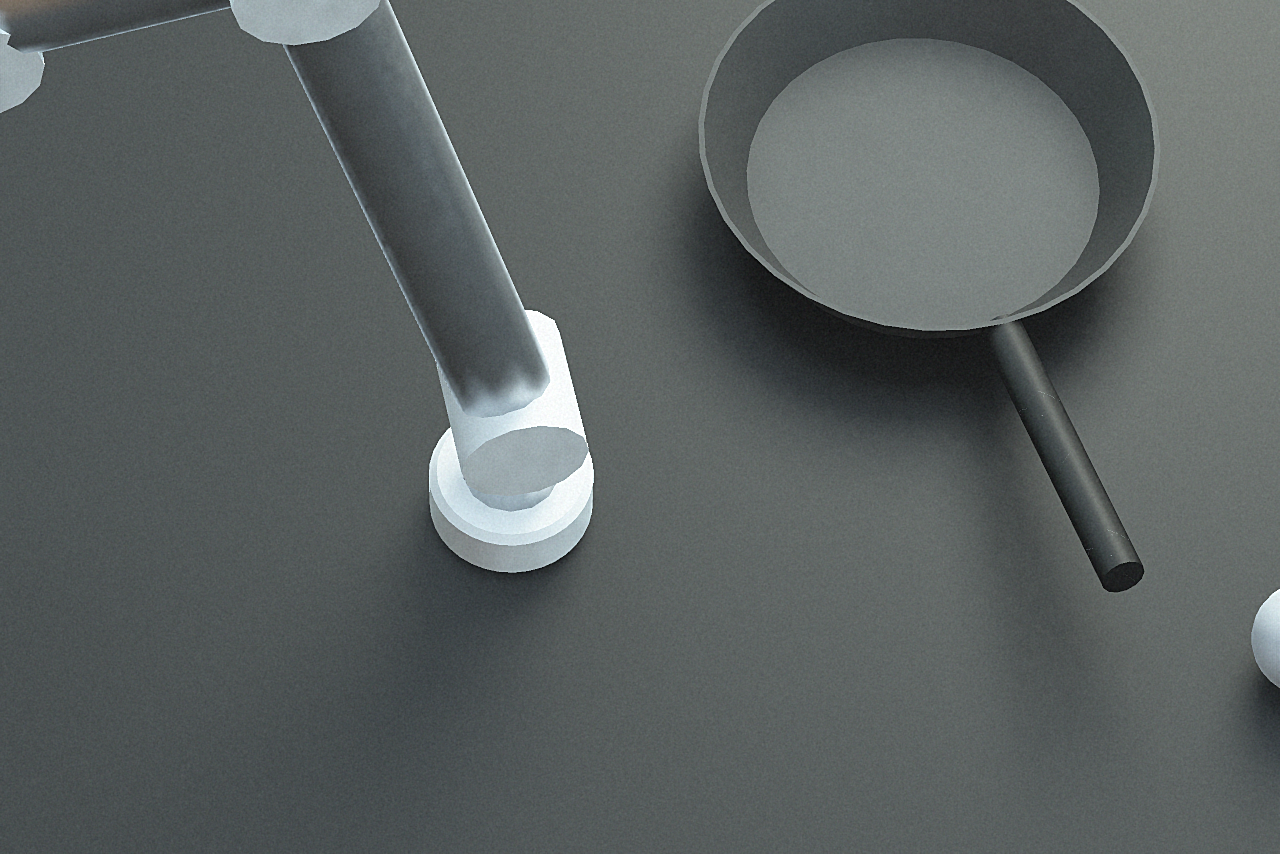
[request] Give me the range from the camera to the point at (x=550, y=239).
A. 2.33m
B. 3.88m
C. 6.48m
D. 10.79m
[reply] A. 2.33m
[request] Check if the pan seen at (x=941, y=183) is closer to camera than the point at (x=277, y=13).
A. No
B. Yes
[reply] A. No
[request] Are the camera and the point at (x=1021, y=69) separated by more than 4m?
A. Yes
B. No
[reply] B. No
